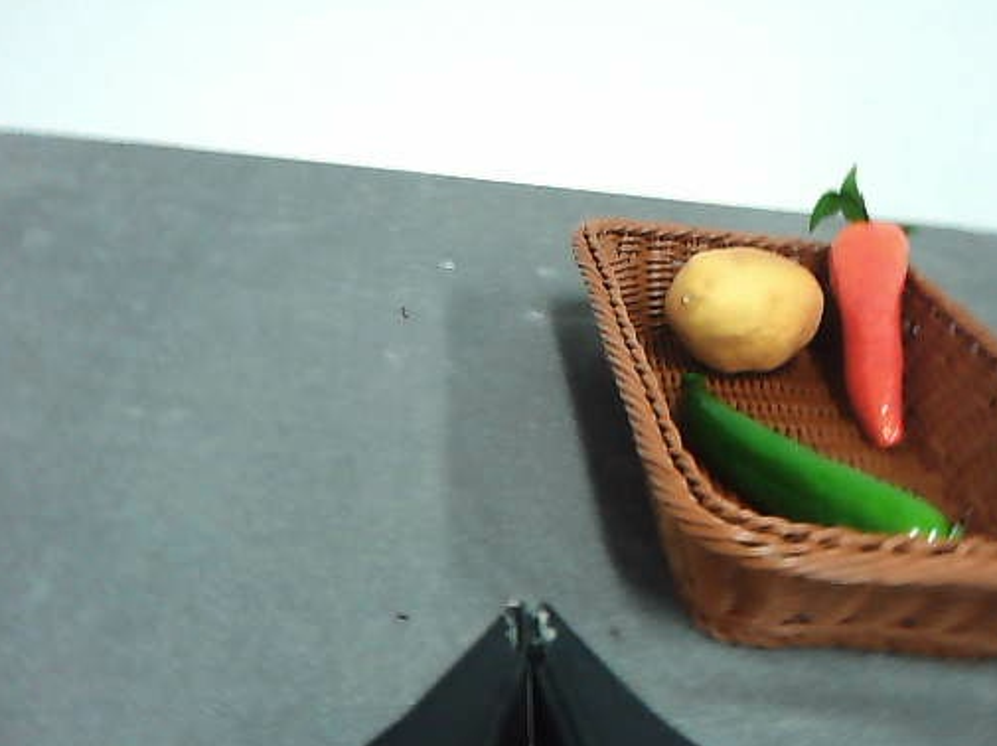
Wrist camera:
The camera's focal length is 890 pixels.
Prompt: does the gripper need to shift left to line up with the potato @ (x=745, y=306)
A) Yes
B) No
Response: B

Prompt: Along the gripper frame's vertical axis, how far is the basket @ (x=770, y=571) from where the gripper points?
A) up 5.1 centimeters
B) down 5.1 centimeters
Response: B

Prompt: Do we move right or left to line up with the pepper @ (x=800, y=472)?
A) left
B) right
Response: B

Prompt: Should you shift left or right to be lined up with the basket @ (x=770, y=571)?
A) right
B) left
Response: A

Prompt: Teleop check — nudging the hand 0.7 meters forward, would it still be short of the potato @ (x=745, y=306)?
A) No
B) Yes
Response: A

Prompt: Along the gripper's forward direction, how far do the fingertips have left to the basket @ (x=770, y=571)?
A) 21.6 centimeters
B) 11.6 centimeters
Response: B

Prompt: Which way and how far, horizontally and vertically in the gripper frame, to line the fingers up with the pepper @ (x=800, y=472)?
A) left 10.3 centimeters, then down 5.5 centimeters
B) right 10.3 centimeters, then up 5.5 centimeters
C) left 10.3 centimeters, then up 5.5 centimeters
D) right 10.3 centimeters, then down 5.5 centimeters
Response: D

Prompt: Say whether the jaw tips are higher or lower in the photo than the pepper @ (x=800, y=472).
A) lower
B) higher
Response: A

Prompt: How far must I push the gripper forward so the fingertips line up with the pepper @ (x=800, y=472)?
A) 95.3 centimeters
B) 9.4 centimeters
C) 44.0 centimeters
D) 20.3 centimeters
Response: D

